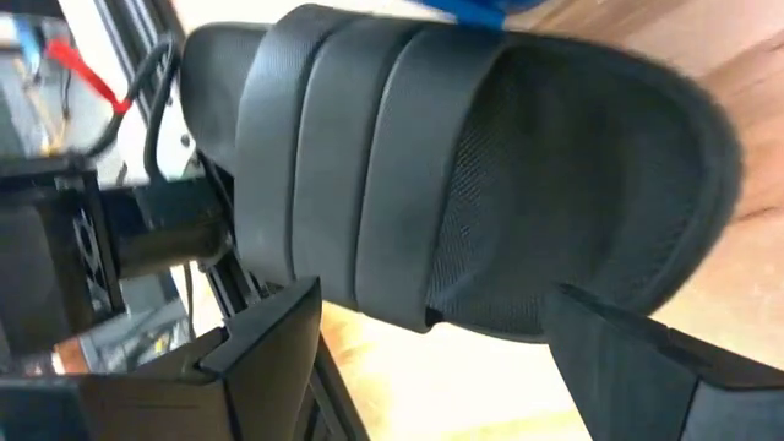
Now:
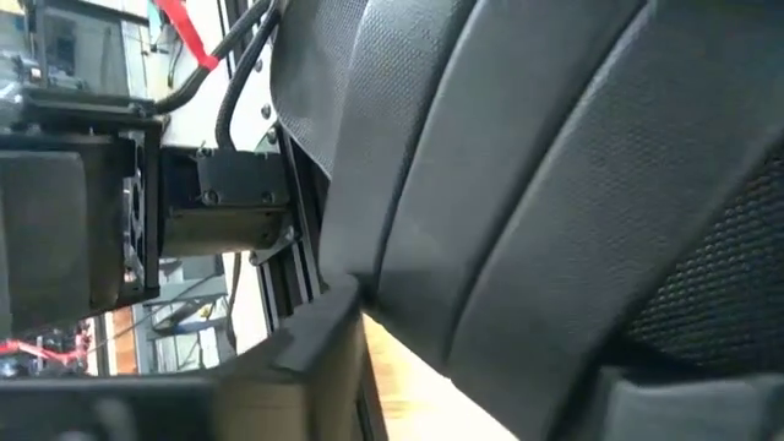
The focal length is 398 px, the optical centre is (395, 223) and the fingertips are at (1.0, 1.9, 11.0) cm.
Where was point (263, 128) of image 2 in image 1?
[186, 155]
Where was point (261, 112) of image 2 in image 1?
[181, 141]
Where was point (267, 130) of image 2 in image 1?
[190, 157]
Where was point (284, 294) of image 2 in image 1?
[237, 295]
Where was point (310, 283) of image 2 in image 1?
[257, 282]
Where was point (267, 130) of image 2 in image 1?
[190, 157]
